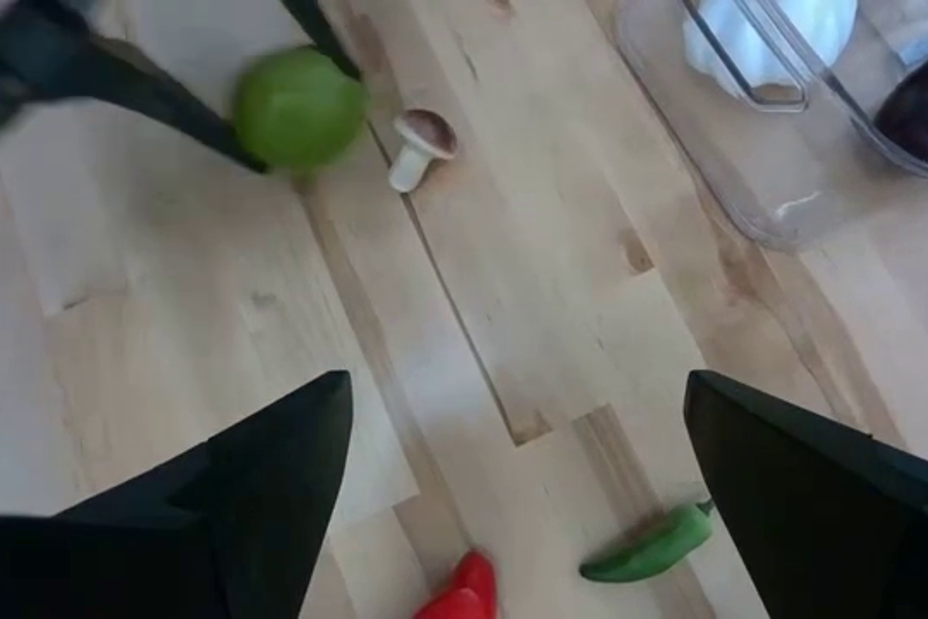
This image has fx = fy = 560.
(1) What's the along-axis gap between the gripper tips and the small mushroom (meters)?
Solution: 0.148
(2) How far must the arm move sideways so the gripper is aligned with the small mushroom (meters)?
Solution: left: 0.036
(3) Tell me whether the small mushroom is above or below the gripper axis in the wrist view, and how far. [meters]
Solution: up: 0.039
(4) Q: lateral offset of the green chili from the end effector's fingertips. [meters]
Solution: right: 0.055
